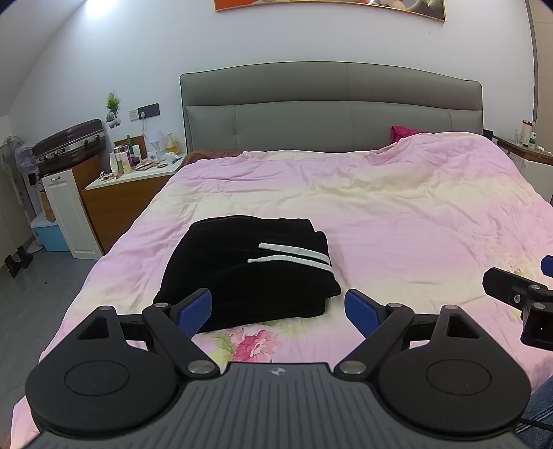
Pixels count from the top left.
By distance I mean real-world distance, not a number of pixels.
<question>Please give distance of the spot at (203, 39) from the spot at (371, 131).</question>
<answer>The spot at (371, 131) lies at a distance from the spot at (203, 39) of about 113.8cm.</answer>
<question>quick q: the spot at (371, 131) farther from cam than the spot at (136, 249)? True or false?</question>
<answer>True</answer>
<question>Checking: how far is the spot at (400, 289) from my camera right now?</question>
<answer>The photo places the spot at (400, 289) at a depth of 44.5cm.</answer>
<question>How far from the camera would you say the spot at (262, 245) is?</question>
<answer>Judging by eye, the spot at (262, 245) is 49.1cm from the camera.</answer>
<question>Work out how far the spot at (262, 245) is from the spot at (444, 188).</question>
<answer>The Euclidean distance from the spot at (262, 245) to the spot at (444, 188) measures 72.4cm.</answer>
